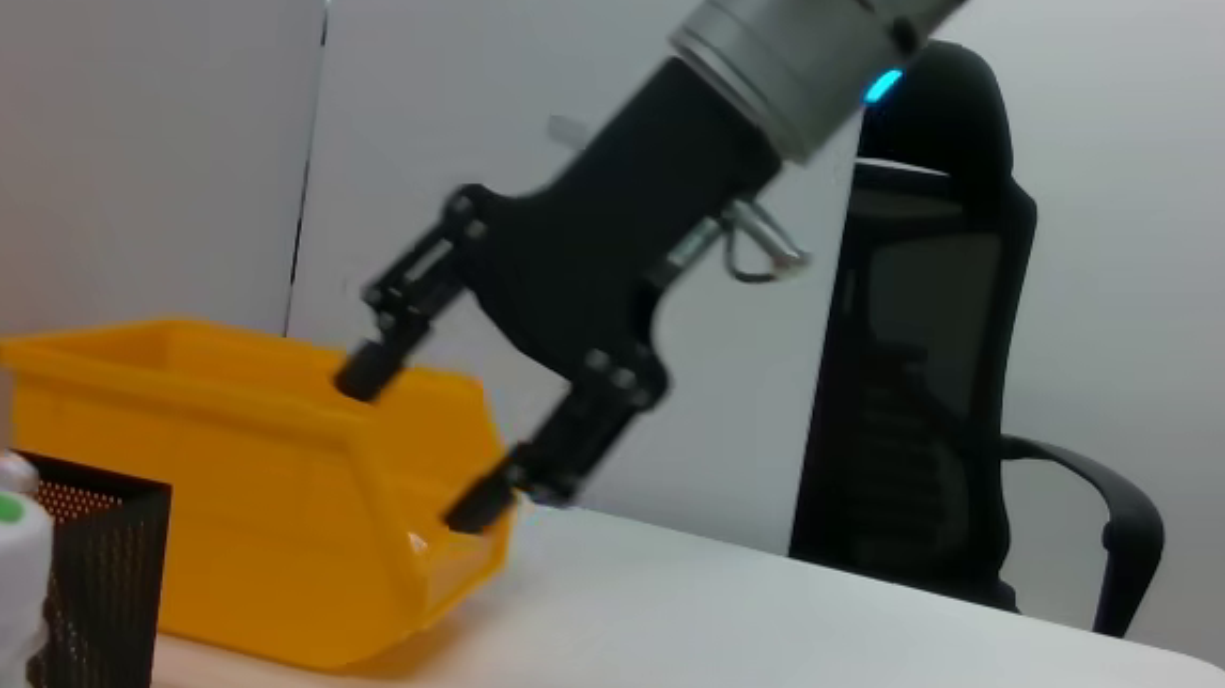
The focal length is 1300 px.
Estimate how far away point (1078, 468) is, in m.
1.68
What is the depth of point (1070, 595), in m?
2.62
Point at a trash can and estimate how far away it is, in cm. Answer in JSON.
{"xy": [236, 503], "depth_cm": 57.1}
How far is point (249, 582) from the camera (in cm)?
57.6
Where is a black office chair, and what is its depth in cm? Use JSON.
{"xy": [941, 394], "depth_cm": 190.1}
